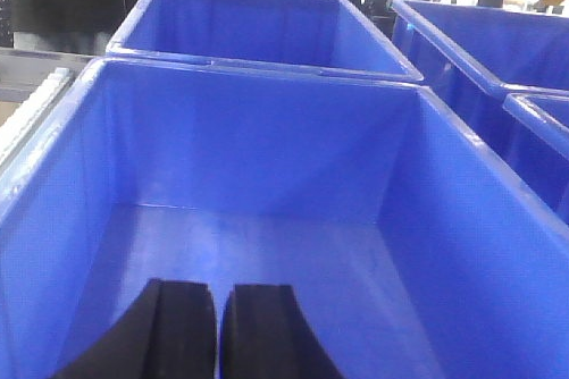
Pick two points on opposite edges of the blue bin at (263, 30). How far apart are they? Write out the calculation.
Real size ~ 33.8 cm
Edges: (128, 17), (391, 44)
Apparent size = sqrt((391 - 128)**2 + (44 - 17)**2) = 264 px
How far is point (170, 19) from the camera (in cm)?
98.9
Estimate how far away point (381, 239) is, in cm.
61.5
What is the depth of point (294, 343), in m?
0.094
